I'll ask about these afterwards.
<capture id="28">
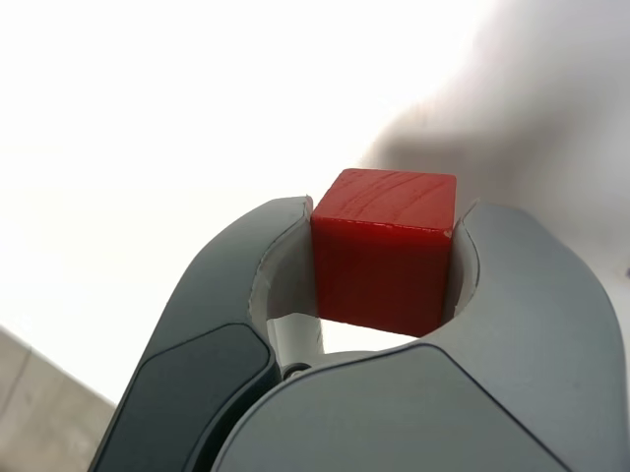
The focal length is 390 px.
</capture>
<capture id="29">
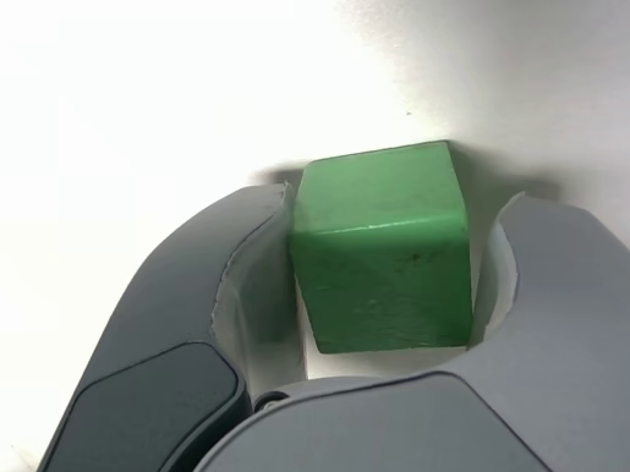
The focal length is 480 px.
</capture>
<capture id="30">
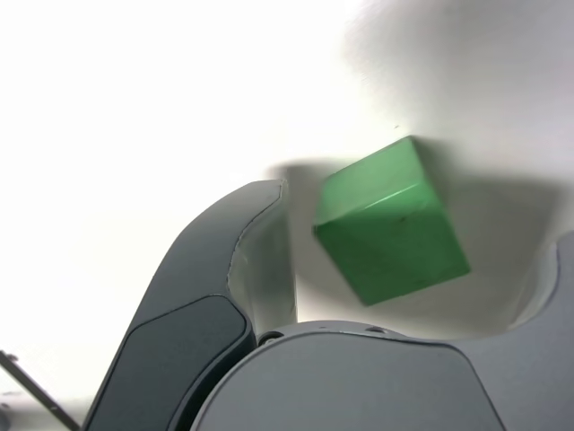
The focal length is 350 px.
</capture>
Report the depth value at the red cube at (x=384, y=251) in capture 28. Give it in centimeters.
10.5 centimetres
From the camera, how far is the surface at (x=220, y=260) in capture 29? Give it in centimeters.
8.8 centimetres
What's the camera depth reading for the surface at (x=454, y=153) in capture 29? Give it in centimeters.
13.6 centimetres
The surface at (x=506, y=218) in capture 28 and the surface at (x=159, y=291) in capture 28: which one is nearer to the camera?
the surface at (x=506, y=218) in capture 28
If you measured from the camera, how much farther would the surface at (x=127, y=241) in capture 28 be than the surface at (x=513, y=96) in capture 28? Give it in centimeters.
12.4 centimetres
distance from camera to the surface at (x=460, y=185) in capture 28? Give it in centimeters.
19.8 centimetres
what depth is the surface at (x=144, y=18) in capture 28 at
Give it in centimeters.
20.0 centimetres
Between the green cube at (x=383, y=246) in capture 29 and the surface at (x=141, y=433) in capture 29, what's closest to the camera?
the surface at (x=141, y=433) in capture 29
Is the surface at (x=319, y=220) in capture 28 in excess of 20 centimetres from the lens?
no
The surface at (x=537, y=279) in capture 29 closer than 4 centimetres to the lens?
no
